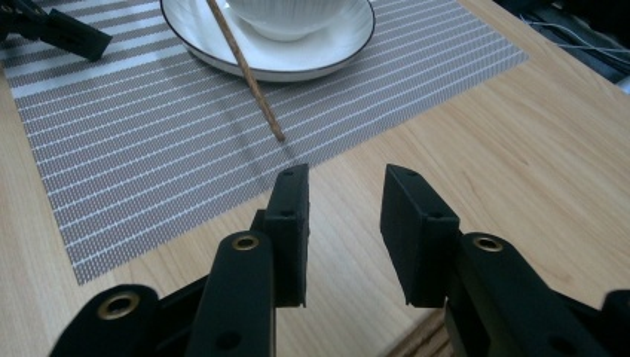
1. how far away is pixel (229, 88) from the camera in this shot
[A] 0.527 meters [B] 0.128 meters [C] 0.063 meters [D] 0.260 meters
D
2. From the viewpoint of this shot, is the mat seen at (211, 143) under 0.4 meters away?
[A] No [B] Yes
B
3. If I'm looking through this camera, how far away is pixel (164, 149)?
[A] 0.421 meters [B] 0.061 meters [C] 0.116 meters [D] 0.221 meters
D
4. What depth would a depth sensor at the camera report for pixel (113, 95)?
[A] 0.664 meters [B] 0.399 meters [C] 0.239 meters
C
